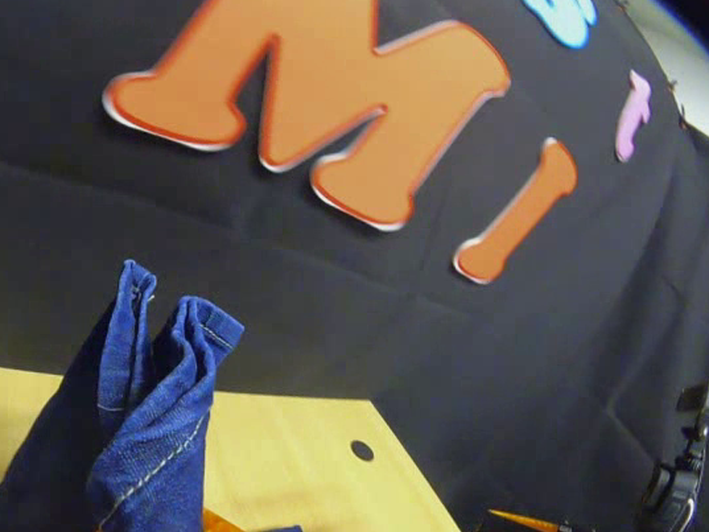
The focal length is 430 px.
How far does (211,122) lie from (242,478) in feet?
1.66

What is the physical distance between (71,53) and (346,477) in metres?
0.75

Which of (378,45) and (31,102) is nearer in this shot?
(31,102)

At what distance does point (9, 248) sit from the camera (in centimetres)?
30.4

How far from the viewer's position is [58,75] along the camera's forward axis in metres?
0.24

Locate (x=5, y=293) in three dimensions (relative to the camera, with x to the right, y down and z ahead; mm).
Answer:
(-361, 21, 333)

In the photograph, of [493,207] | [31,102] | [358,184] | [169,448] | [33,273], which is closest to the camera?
[169,448]

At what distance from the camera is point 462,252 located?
63.6 centimetres

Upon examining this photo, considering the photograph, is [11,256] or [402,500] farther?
[402,500]

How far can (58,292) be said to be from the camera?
1.206ft

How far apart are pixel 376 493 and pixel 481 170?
1.964 feet

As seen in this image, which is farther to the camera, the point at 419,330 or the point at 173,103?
the point at 419,330

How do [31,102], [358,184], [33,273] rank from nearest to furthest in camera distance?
[31,102], [33,273], [358,184]

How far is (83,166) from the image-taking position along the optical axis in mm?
298

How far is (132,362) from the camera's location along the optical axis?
9.4 centimetres

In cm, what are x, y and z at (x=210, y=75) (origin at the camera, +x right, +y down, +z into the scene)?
(-9.9, -18.2, 30.6)

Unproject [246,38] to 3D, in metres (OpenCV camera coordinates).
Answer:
(-0.064, -0.216, 0.300)

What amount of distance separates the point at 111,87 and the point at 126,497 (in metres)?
0.33

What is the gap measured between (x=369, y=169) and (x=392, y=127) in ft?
0.20

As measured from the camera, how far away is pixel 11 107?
234mm

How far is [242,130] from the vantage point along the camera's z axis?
35.3 cm

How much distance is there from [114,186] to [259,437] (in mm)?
484

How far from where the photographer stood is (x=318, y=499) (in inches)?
21.86
